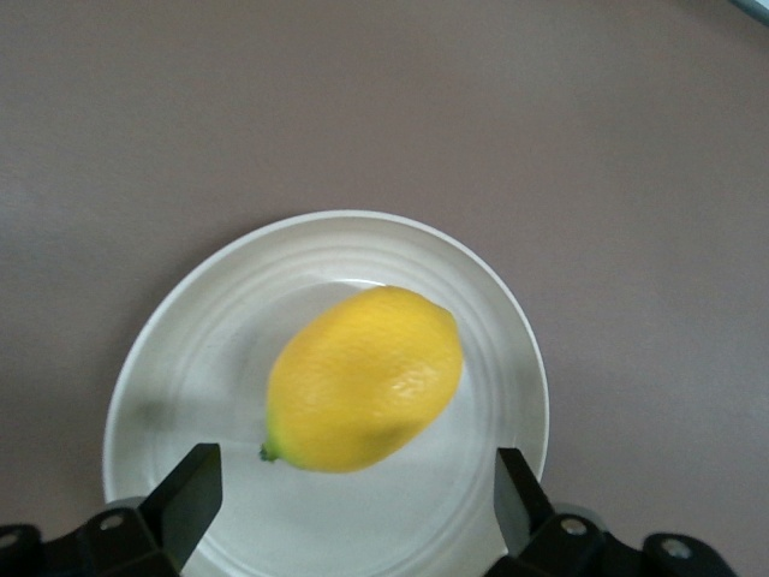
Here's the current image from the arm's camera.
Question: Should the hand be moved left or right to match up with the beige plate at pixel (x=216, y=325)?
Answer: Looks like left.

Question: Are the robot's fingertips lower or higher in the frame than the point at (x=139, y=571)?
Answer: In the frame, the robot's fingertips appear higher than the point at (x=139, y=571).

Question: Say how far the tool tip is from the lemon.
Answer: The gap is 34mm.

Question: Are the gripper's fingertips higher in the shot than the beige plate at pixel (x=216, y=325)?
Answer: No.

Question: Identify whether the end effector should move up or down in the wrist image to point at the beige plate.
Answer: Up.

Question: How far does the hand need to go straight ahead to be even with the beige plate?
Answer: 29mm or so.

